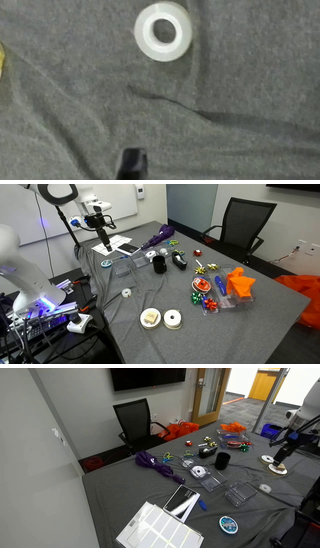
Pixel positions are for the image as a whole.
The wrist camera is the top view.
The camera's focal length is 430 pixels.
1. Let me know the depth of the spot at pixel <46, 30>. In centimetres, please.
45.1 cm.
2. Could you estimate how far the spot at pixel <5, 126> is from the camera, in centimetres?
50.3 cm.
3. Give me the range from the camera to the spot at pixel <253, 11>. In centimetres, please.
39.7 cm.
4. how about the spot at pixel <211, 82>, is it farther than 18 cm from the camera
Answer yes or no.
Yes.
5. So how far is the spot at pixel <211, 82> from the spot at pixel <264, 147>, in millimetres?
86 mm.
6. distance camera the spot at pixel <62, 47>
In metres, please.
0.453 m.
